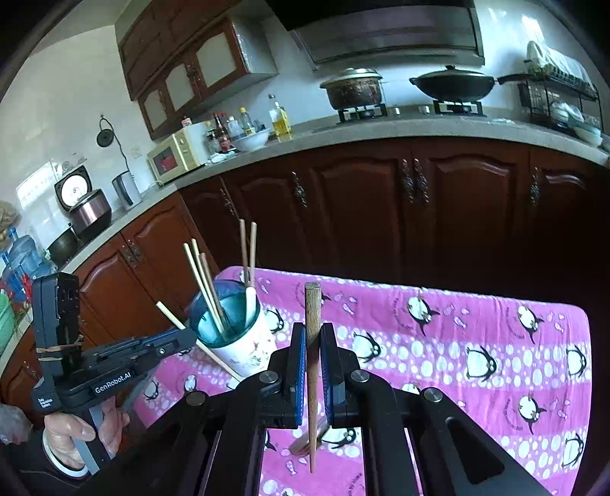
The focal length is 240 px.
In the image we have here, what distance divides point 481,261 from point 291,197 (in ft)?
2.53

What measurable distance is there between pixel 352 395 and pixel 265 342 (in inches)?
11.83

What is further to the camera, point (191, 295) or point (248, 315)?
point (191, 295)

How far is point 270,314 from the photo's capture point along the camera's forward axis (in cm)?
47.9

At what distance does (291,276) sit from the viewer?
1.599ft

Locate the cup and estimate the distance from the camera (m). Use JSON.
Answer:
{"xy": [244, 347], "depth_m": 0.319}

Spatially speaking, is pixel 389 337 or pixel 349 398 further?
pixel 389 337

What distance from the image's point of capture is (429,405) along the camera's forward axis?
0.06 m

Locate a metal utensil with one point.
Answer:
(305, 445)

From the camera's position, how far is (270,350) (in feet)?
1.23

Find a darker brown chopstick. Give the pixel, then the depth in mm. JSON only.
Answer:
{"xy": [313, 305], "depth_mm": 110}

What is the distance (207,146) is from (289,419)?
1.59 meters

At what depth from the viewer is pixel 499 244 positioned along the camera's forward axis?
0.61 metres

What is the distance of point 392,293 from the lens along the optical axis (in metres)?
0.37

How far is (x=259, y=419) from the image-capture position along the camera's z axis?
6.0cm

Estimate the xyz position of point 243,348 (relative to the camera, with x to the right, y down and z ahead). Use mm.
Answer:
(-92, 110, 319)

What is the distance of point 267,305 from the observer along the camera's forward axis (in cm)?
49.3

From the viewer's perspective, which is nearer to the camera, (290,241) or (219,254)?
(290,241)

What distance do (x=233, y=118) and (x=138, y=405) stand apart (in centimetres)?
137.7

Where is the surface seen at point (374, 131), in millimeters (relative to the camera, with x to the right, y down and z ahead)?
(196, -412, 582)
